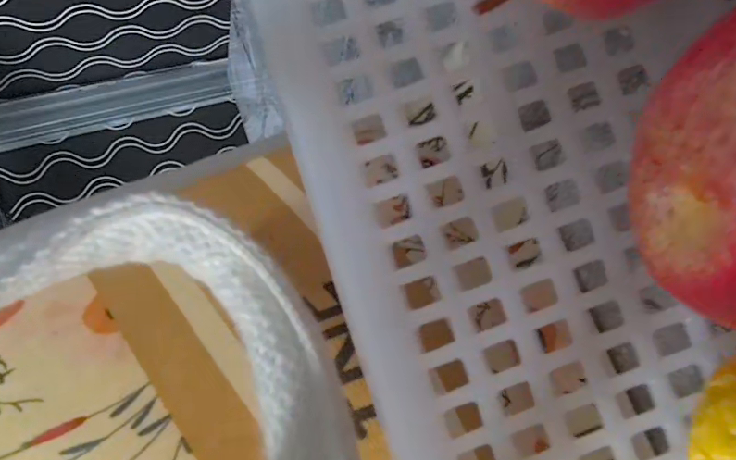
- viewer distance to point column 297, row 90: 169 mm
- point column 650, row 427 to point column 297, row 90 straight line: 120 mm
- depth reading for point column 398, row 270: 157 mm
- depth reading for point column 650, row 427: 149 mm
- distance from camera to point column 108, row 409: 162 mm
- range point column 108, row 409 to point column 398, row 270: 85 mm
